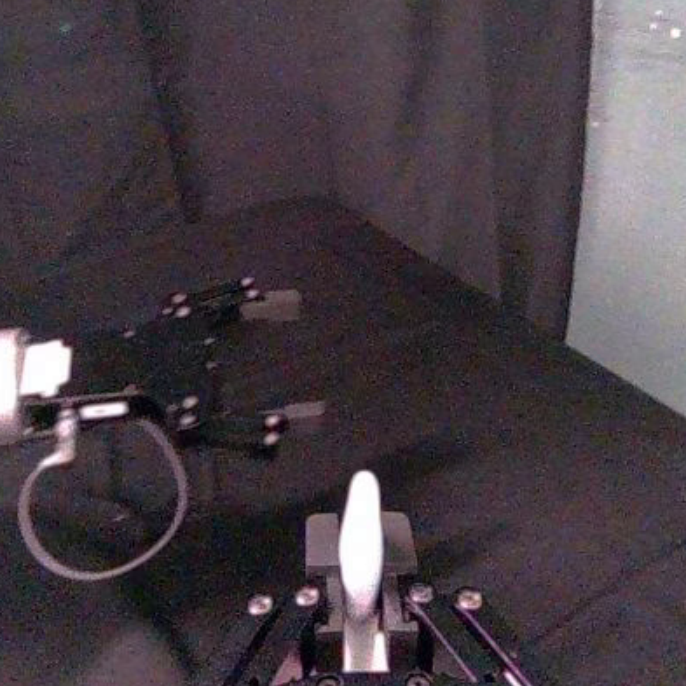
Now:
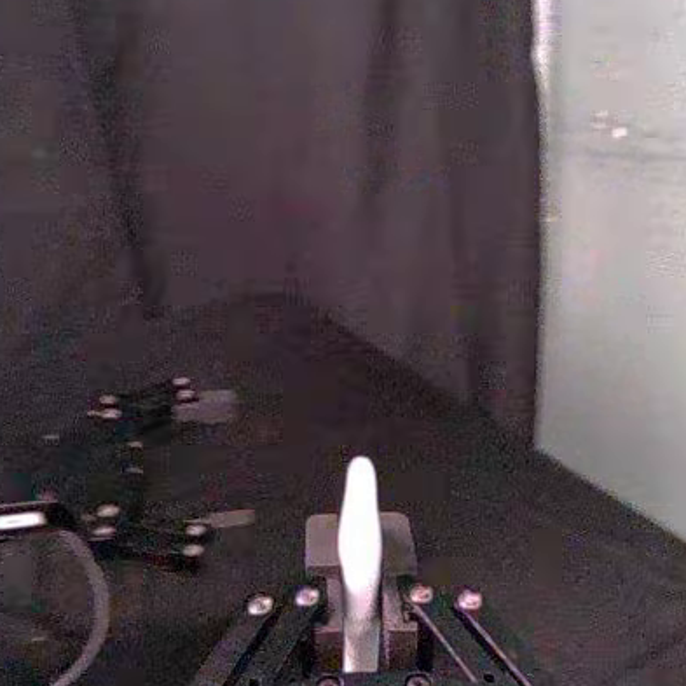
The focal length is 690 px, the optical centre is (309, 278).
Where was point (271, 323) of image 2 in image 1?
[312, 224]
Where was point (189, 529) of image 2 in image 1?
[266, 419]
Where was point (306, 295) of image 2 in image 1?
[343, 195]
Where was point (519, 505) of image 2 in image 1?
[563, 401]
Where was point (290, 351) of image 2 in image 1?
[333, 252]
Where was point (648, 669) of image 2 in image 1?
[683, 548]
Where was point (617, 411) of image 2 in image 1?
[646, 312]
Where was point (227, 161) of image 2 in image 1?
[268, 58]
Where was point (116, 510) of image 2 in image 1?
[197, 401]
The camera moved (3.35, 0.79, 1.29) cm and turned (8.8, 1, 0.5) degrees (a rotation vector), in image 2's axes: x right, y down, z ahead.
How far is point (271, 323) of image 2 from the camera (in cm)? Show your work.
Match in image 1: (312, 224)
Lens distortion: small
With the camera's turn undone = (312, 224) rotated by (-8.8, -1, -0.5) degrees = (300, 330)
Shift in x = 300 − 271 = 29 px
Pixels from centre = 300 − 309 = -9 px
Depth = (focal length × move right − pixels from centre × move ahead) ÷ shift = (690 × 3.35 − (-9) × 1.29) ÷ 29 = (2311.5 − (-11.61)) ÷ 29 = 2323.11 ÷ 29 = 80.1 cm
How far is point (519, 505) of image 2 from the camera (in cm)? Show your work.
Match in image 1: (563, 401)
Lens distortion: small
With the camera's turn undone = (563, 401) rotated by (-8.8, -1, -0.5) degrees = (561, 511)
Shift in x = 561 − 519 = 42 px
Pixels from centre = 561 − 309 = 252 px
Depth = (focal length × move right − pixels from centre × move ahead) ÷ shift = (690 × 3.35 − 252 × 1.29) ÷ 42 = (2311.5 − 325.08) ÷ 42 = 1986.42 ÷ 42 = 47.3 cm
